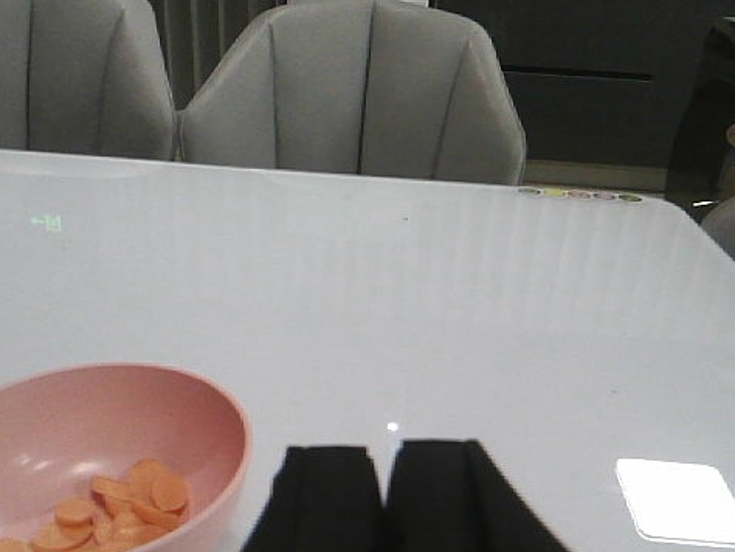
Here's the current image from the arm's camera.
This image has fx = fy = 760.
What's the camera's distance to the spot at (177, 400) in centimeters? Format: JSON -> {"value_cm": 37.4}
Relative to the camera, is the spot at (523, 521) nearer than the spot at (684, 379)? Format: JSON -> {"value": true}
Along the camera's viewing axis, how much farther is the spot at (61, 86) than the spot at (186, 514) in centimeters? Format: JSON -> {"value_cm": 78.6}
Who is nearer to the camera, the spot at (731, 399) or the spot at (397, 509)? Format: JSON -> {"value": "spot at (397, 509)"}
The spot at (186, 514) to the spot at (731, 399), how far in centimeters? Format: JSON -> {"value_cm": 35.1}
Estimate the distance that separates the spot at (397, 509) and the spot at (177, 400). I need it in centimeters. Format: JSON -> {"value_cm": 29.2}
